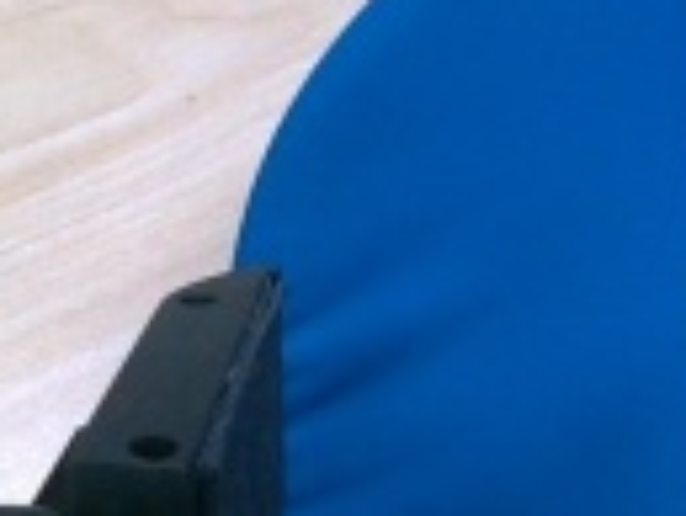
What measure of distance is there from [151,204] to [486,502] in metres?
0.08

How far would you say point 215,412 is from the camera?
0.08 metres

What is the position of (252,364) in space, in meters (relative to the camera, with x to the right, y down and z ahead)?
(-0.007, 0.009, 0.092)

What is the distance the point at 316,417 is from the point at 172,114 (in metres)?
0.08

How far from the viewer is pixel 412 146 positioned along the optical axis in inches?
5.53

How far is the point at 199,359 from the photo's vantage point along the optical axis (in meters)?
0.09

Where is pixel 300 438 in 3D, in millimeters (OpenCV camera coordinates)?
(-5, 21, 130)

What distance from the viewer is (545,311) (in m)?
0.14

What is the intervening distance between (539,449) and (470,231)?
0.03 metres

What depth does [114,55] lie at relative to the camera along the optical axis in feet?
0.67

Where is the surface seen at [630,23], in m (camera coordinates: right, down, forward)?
(0.037, -0.030, 0.150)

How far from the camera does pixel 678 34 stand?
15.2cm

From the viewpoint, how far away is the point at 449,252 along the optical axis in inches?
5.58

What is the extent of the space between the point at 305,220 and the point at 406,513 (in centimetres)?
3.7

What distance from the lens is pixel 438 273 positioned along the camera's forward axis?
0.14 m

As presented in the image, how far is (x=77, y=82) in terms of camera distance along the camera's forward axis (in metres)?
0.20
